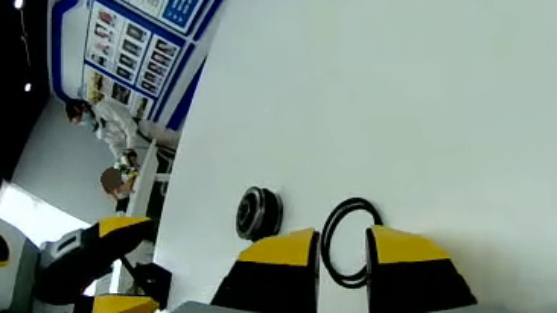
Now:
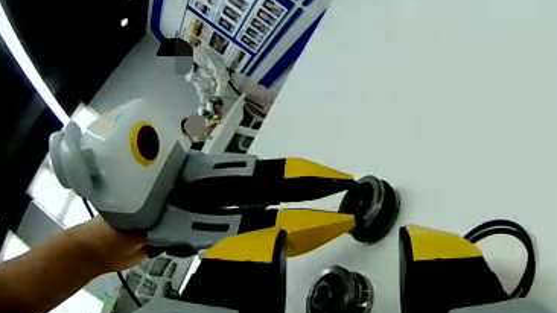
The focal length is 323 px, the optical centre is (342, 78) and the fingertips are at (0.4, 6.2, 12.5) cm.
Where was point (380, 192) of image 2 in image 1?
[261, 199]
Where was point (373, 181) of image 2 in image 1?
[255, 191]
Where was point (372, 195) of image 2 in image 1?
[255, 202]
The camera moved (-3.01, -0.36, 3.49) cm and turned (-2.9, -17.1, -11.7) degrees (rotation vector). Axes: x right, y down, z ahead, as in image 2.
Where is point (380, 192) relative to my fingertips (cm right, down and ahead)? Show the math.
Match in image 1: (261, 199)
Lens distortion: too large to triangulate
Estimated depth ~ 18.7 cm
Right of the camera ~ 2.3 cm
Down from the camera ~ 7.0 cm
Offset = (right, down, depth) - fingertips = (2.3, 7.0, 18.7) - (0.4, 6.2, 12.5) = (1.9, 0.8, 6.2) cm
Between the fingers? no
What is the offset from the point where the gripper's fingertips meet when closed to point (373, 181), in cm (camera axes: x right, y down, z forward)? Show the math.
Match in image 1: (255, 191)
Lens distortion: too large to triangulate
Estimated depth ~ 19.7 cm
Right of the camera ~ 2.0 cm
Down from the camera ~ 6.5 cm
Offset = (right, down, depth) - fingertips = (2.0, 6.5, 19.7) - (0.4, 6.2, 12.5) = (1.6, 0.3, 7.2) cm
Between the fingers? no
